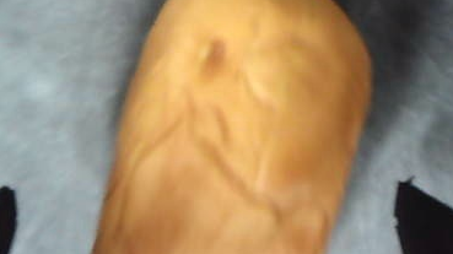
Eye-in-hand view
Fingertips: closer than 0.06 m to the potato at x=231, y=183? yes
